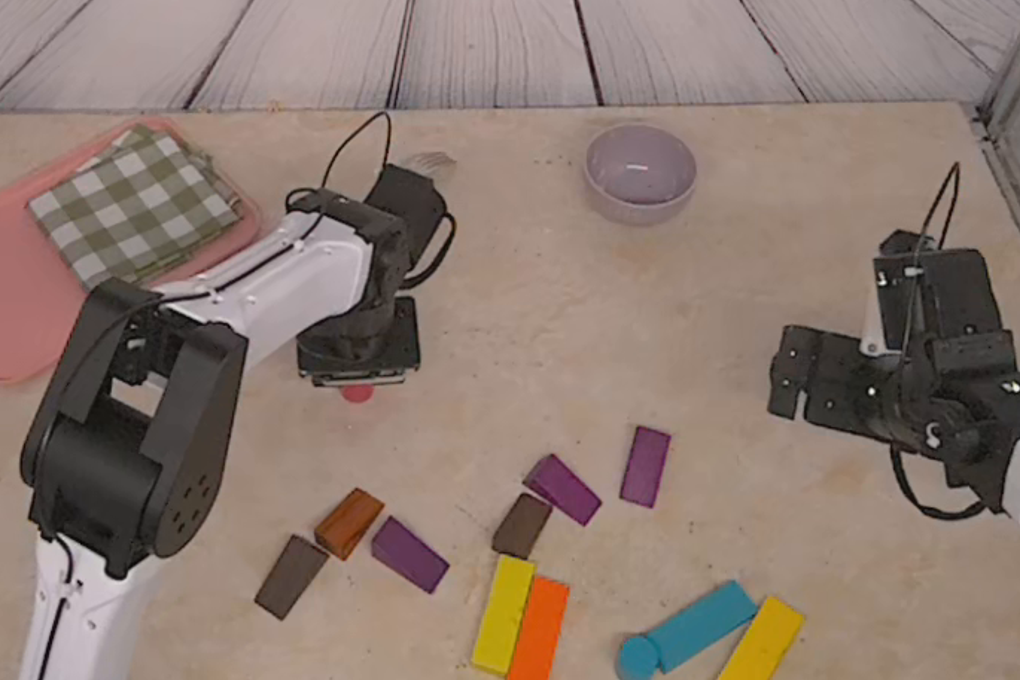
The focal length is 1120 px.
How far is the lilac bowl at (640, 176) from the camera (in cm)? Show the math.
True size ≈ 11.7 cm
Edge pixels: (581, 176), (699, 176)
Size in pixels = 699 - 581 = 118 px
Depth = focal length × true size / size in pixels = 1120 × 11.7 / 118 = 111.1 cm
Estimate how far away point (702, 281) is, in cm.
109.8
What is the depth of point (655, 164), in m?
1.134
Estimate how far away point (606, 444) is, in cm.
97.6
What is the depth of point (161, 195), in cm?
115.2
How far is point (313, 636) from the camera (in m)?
0.878
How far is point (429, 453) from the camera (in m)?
0.974
